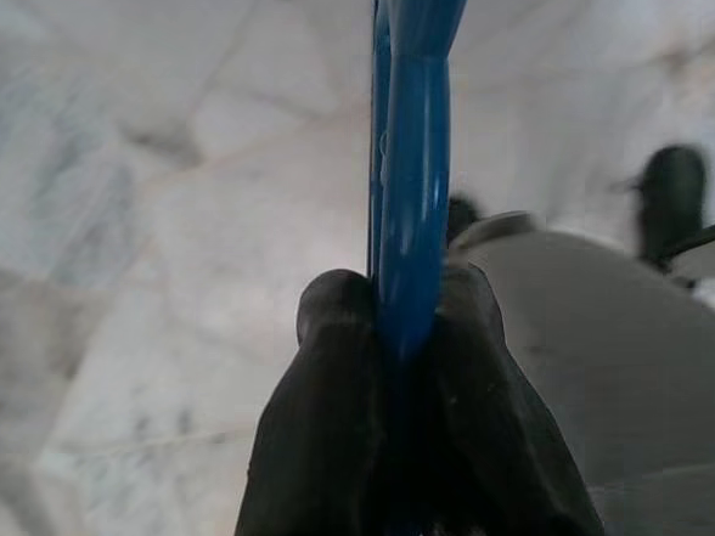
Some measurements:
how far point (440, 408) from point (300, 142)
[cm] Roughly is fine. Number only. 59
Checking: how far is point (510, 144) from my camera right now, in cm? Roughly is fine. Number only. 58
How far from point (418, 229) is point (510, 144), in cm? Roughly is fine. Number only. 56
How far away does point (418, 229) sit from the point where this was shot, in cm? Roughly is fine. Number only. 7
